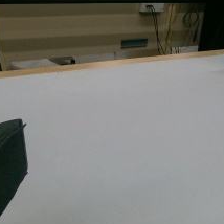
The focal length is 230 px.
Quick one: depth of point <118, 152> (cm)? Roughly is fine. Its depth is about 25 cm.
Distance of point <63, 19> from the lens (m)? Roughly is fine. Point <63, 19> sits about 1.40 m away.
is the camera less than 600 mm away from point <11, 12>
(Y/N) N
